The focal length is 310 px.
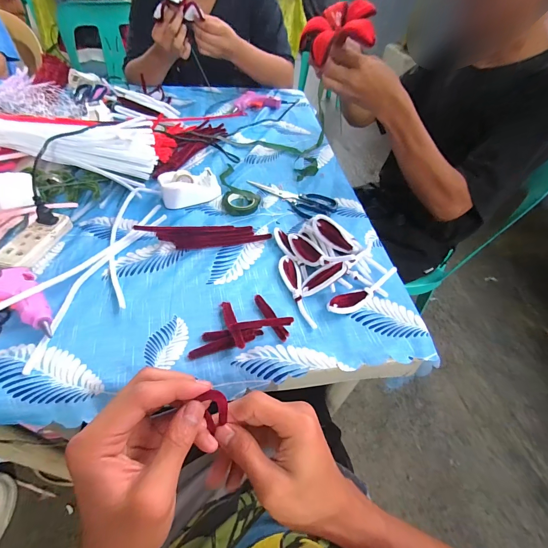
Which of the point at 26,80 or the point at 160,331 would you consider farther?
the point at 26,80

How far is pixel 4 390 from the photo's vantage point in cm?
31.4

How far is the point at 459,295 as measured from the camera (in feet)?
4.474

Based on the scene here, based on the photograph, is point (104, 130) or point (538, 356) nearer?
point (104, 130)

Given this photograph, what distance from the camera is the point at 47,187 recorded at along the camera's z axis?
0.503 m

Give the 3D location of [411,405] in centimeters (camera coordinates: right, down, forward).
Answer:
(46.0, 43.8, 101.9)

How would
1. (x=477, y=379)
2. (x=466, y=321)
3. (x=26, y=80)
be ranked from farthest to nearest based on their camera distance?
(x=466, y=321)
(x=477, y=379)
(x=26, y=80)

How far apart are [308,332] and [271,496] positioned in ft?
0.612

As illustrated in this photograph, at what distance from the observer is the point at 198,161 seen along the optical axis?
645 mm

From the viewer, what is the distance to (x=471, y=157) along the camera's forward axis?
0.597m

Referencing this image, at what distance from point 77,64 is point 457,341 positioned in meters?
2.136

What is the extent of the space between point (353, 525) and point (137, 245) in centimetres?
42.6

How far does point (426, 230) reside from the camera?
0.734 meters

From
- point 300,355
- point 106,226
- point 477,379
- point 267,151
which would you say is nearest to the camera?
point 300,355

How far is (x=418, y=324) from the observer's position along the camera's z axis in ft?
1.328

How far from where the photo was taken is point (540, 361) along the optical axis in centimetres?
116.4

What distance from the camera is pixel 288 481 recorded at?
227mm

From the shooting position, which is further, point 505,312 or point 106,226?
point 505,312

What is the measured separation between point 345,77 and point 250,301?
38.0cm

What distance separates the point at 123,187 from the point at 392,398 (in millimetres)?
1002

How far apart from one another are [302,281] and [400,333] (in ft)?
0.475

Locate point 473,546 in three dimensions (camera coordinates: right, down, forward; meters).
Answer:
(0.535, 0.730, 0.818)

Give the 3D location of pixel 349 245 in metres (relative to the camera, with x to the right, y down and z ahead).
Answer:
(0.109, -0.041, 0.443)
